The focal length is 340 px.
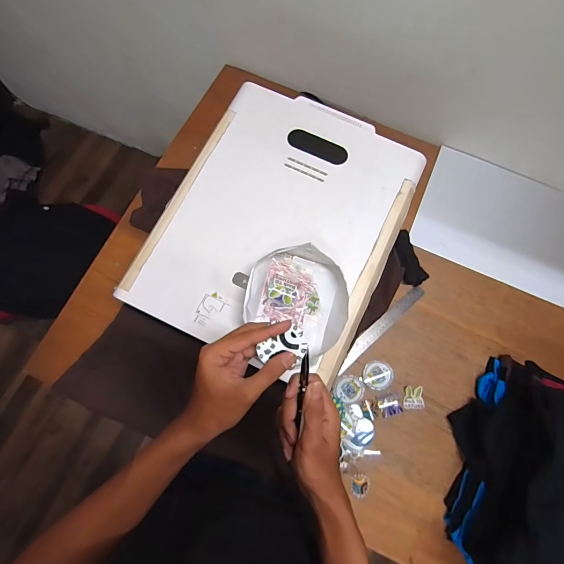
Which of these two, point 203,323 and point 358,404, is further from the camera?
point 358,404

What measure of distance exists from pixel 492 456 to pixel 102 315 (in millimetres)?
839

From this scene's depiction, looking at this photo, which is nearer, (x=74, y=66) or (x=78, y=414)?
(x=78, y=414)

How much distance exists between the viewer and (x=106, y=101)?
5.646 feet

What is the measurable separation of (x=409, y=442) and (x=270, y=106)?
732 millimetres

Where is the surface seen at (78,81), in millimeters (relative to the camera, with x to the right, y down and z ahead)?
(-982, -964, 1648)

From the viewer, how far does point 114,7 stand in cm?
143.6

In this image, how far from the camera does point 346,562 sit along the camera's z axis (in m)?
0.358

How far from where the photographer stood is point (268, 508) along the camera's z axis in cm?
49.7

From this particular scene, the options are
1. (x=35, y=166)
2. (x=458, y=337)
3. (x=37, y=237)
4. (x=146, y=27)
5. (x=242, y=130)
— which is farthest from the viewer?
(x=35, y=166)

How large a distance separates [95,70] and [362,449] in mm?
1913

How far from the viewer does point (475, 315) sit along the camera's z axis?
765mm

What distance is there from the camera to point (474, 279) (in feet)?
2.551

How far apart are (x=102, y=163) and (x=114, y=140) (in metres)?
0.154

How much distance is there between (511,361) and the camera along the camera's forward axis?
2.323 feet

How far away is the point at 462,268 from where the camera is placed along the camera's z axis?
77.8 cm

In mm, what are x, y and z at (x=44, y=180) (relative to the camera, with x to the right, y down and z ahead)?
(-1205, -515, 1738)

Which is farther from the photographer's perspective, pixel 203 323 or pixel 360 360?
pixel 360 360

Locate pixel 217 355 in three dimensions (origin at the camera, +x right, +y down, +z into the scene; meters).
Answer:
(-0.069, 0.078, 0.362)

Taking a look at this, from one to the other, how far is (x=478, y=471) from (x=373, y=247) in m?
0.462

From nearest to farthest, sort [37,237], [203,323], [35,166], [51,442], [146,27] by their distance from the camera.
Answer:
[203,323] → [37,237] → [51,442] → [146,27] → [35,166]

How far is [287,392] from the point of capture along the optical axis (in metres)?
0.383

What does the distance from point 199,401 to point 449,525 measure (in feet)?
1.938
